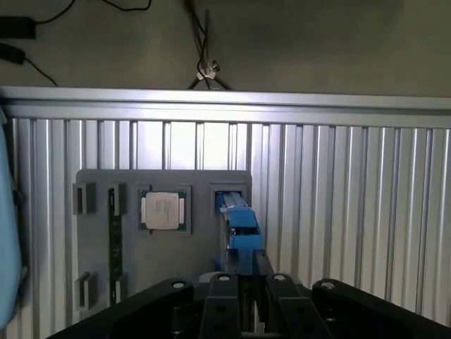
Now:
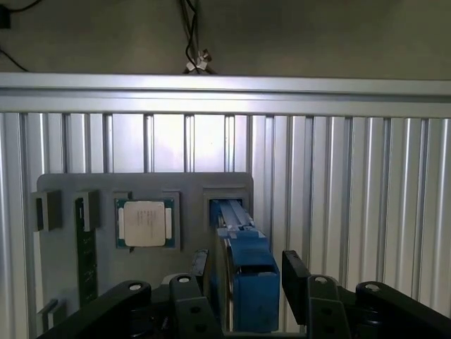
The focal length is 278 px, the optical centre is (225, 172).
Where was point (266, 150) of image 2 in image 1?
[262, 153]
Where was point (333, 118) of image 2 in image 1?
[319, 126]
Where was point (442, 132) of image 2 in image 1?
[412, 140]
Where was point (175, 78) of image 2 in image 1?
[189, 92]
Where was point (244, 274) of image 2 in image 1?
[237, 234]
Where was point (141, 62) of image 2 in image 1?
[154, 70]
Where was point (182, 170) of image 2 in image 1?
[193, 168]
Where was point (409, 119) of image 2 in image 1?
[384, 128]
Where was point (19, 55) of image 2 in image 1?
[43, 63]
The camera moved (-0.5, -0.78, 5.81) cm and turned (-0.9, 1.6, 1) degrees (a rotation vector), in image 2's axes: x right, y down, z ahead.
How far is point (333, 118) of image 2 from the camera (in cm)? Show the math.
Match in image 1: (319, 126)
Lens distortion: small
Without the rotation = (319, 126) rotated by (0.9, -1.6, -1) degrees = (310, 120)
Parallax in x = 310 - 333 = -23 px
Pixels from centre = 310 - 225 = 85 px
Depth = (focal length × move right - pixels from centre × move ahead) / parallax = (278 × (-0.5) - 85 × 5.81) / (-23) = (-139 - 493.85) / (-23) = -632.85 / (-23) = 27.5 cm
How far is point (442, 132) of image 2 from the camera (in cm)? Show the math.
Match in image 1: (412, 140)
Lens distortion: small
Without the rotation = (412, 140) rotated by (0.9, -1.6, -1) degrees = (401, 133)
Parallax in x = 401 - 442 = -41 px
Pixels from centre = 401 - 225 = 176 px
Depth = (focal length × move right - pixels from centre × move ahead) / parallax = (278 × (-0.5) - 176 × 5.81) / (-41) = (-139 - 1022.56) / (-41) = -1161.56 / (-41) = 28.3 cm
